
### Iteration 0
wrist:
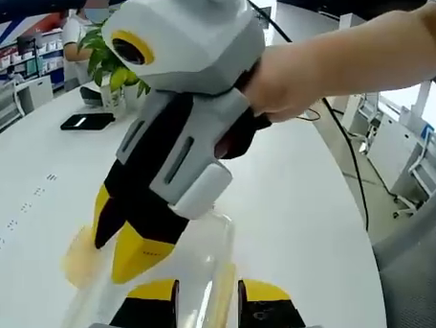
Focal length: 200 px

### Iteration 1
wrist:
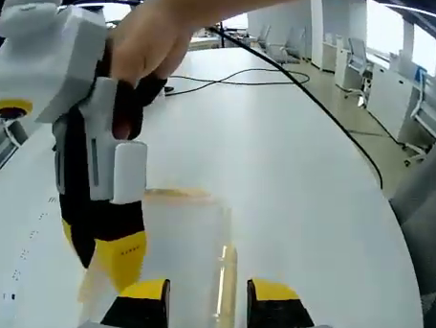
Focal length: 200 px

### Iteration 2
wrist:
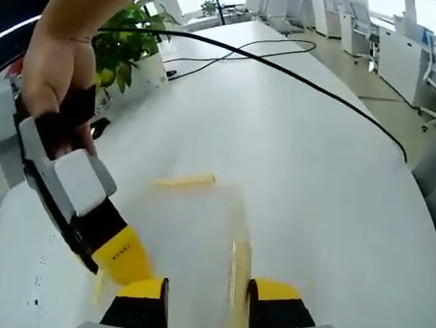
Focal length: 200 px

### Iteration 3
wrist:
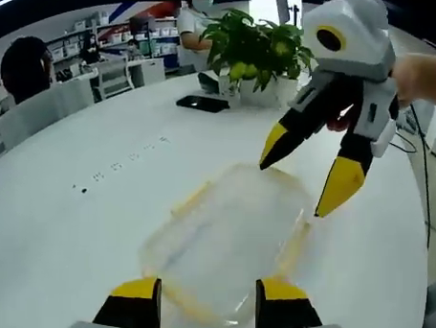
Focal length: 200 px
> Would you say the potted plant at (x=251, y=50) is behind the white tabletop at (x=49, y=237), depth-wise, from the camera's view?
Yes.
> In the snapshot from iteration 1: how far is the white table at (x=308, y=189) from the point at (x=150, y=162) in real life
Going straight from the point at (x=150, y=162) to the white table at (x=308, y=189) covers 265 millimetres.
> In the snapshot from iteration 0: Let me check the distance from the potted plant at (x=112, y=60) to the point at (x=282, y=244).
The actual distance between the potted plant at (x=112, y=60) and the point at (x=282, y=244) is close to 559 millimetres.
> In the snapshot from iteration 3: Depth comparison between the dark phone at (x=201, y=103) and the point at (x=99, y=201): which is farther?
From the camera's viewpoint, the farther of the dark phone at (x=201, y=103) and the point at (x=99, y=201) is the dark phone at (x=201, y=103).
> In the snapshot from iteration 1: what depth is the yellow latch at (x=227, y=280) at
The yellow latch at (x=227, y=280) sits 182 millimetres from the camera.
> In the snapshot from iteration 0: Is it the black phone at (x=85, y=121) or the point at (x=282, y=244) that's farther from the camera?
Comparing the point at (x=282, y=244) and the black phone at (x=85, y=121), the more distant object is the black phone at (x=85, y=121).
